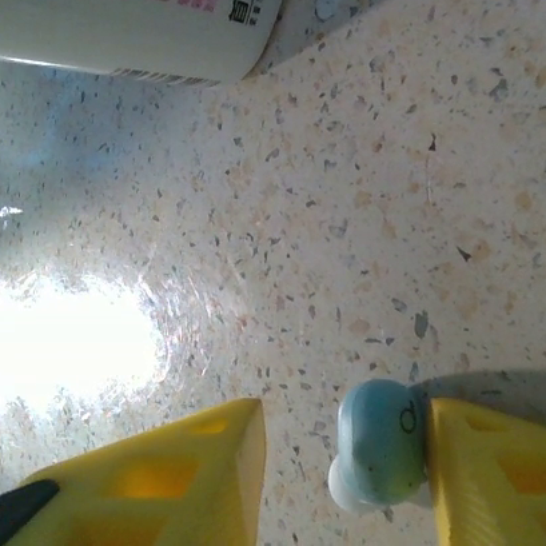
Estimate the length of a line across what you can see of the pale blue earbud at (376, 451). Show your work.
Real size ≈ 2.1 cm
Edge pixels: (372, 379), (380, 507)
Size in the image = √((380 - 372)² + (507 - 379)²) = 128 px
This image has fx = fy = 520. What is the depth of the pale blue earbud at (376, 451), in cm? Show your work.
Distance from the camera = focal length × real size / size in the image = 520 × 2.1 / 128 = 8.5 cm
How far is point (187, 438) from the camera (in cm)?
7.4
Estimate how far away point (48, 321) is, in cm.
20.5
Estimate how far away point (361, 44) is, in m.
0.110
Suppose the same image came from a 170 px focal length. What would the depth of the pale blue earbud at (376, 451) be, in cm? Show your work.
Distance from the camera = focal length × real size / size in the image = 170 × 2.1 / 128 = 2.8 cm
